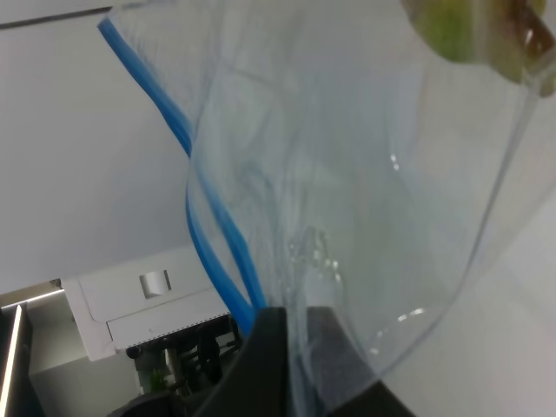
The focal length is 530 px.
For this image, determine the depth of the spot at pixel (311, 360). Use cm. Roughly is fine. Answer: I'd estimate 9 centimetres.
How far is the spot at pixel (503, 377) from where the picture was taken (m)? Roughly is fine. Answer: The spot at pixel (503, 377) sits about 0.24 metres away.
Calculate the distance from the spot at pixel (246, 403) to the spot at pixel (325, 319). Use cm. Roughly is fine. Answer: Somewhere around 3 centimetres.
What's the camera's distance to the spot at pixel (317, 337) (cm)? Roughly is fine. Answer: Maybe 10 centimetres.
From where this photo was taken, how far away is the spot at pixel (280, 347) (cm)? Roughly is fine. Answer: It's roughly 10 centimetres from the lens.
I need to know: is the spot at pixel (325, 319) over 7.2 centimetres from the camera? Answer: Yes.
